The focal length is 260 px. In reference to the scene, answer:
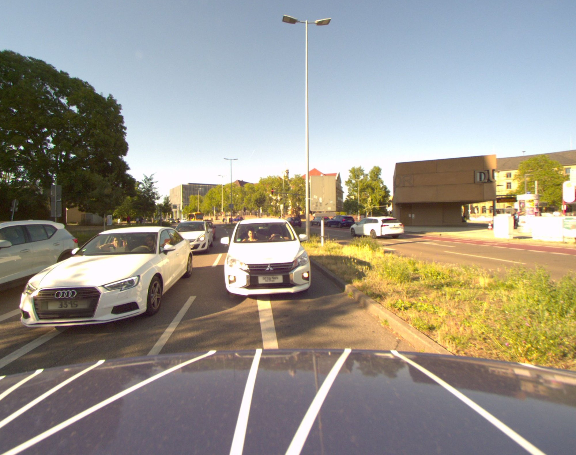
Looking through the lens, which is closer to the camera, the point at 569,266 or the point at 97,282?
the point at 97,282

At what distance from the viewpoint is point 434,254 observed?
37.9 feet

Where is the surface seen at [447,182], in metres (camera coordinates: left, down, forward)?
(-17.08, -4.94, 30.54)

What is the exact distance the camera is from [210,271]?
805 cm

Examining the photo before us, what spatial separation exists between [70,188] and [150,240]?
29112 mm

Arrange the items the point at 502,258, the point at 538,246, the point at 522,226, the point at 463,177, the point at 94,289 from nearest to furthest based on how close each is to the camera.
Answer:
the point at 94,289
the point at 502,258
the point at 538,246
the point at 522,226
the point at 463,177

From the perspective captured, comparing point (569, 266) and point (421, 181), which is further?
point (421, 181)

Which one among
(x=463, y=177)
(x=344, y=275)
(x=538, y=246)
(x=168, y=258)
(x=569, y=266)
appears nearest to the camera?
(x=168, y=258)

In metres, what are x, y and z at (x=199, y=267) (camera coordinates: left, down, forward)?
(3.12, 1.37, 8.83)

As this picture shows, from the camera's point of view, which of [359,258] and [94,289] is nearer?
[94,289]

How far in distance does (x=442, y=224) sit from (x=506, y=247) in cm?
2209

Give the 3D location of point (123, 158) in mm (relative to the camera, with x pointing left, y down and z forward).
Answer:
(22957, -9606, 33739)

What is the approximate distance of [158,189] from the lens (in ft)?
103

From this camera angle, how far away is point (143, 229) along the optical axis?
26.5m

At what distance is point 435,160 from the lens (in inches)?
1212

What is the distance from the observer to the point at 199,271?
810 cm

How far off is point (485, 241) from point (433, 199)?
15.7 m

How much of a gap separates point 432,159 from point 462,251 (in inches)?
874

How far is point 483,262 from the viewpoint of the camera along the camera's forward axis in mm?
9911

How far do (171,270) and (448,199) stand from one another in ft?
106

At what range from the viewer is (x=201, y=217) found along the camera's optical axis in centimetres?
7692

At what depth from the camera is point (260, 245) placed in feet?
24.3

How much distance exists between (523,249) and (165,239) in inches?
591
